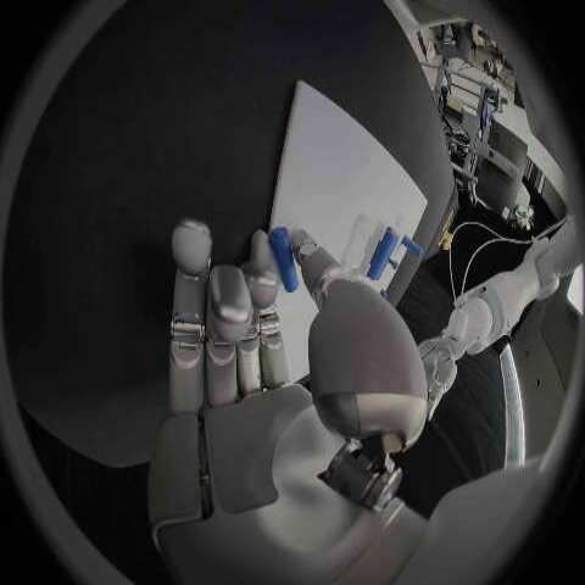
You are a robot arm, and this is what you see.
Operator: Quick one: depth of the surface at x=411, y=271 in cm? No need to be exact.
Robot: 54 cm
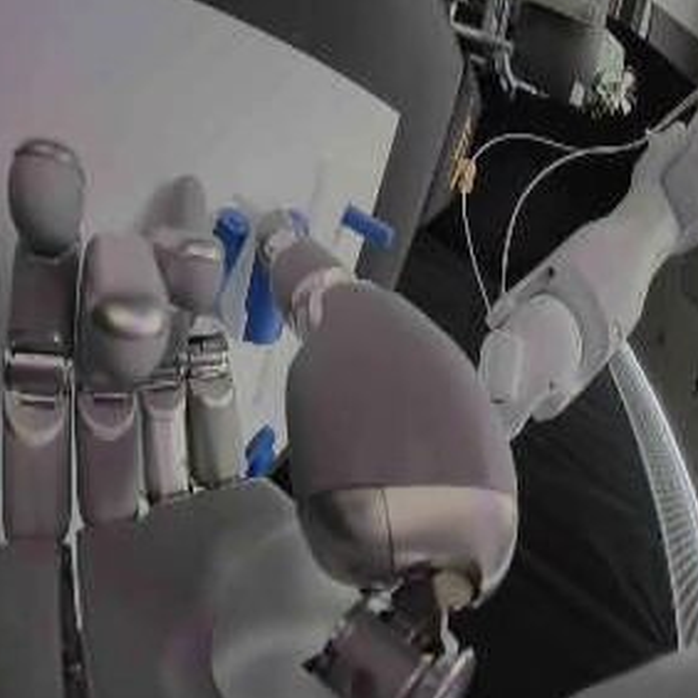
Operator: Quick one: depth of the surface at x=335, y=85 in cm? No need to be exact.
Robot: 17 cm
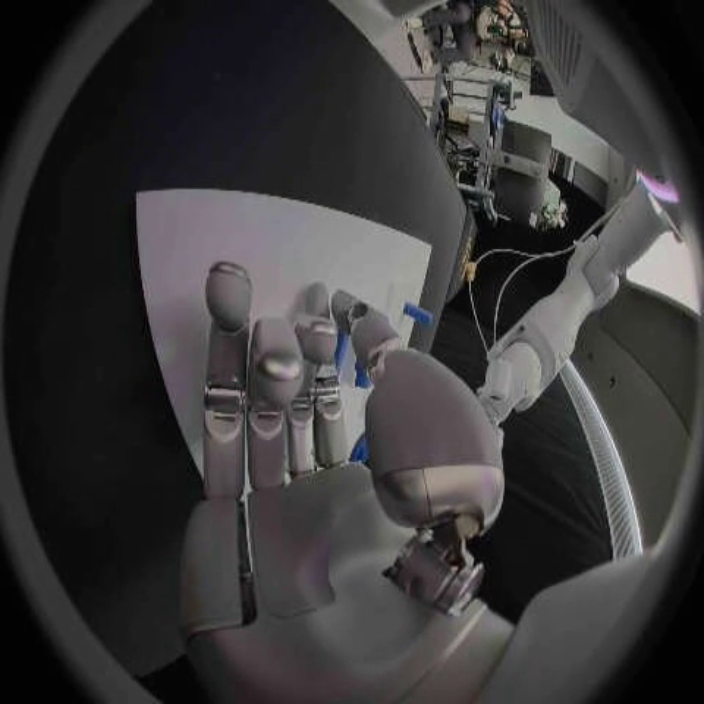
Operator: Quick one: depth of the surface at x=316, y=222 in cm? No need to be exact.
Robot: 11 cm
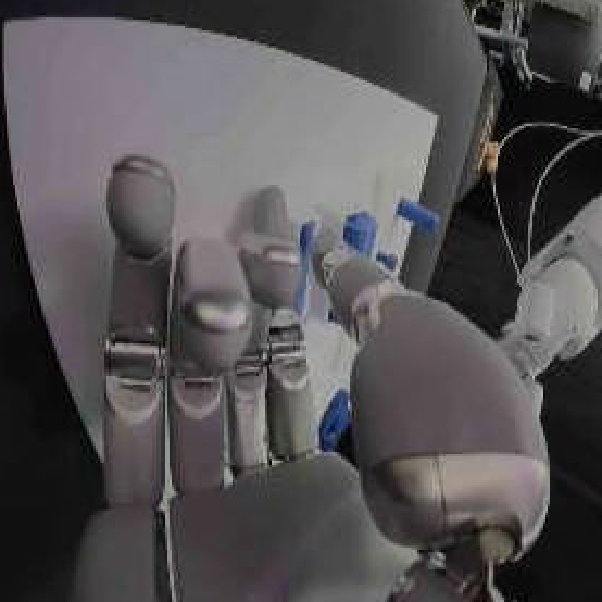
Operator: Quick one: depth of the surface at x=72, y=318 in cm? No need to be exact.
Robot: 8 cm
